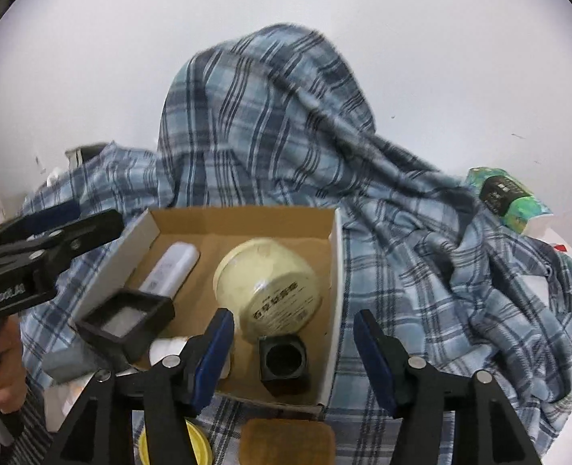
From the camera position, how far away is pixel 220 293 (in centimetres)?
15.9

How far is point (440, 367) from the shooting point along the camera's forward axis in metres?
0.13

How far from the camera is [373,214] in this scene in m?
0.26

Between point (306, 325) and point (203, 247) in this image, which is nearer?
point (306, 325)

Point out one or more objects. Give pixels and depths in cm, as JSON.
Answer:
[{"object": "yellow round lid", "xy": [200, 452], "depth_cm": 10.8}, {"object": "blue plaid cloth", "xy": [413, 263], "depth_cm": 21.1}, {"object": "small black square cup", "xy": [283, 359], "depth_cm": 13.7}, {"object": "open cardboard box", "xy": [335, 287], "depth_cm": 18.1}, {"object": "cream round tub", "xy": [268, 279], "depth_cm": 14.5}]

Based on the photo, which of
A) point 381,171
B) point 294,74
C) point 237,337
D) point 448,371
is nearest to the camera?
point 448,371

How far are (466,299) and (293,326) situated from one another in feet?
0.54

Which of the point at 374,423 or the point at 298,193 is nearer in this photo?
the point at 374,423

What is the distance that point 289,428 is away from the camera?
0.385 ft

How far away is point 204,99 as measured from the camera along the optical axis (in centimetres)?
24.0

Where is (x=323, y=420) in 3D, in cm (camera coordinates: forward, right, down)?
(13.2, 2.5, 12.8)

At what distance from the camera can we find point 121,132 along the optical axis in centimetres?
43.3

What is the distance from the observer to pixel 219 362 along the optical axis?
0.09 metres

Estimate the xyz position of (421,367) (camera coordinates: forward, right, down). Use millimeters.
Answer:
(65, 46, 45)

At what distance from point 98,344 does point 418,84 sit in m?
0.50

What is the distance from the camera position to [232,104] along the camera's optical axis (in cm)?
23.4

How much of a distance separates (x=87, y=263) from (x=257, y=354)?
0.26 meters

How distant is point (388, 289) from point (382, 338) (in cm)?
13.0
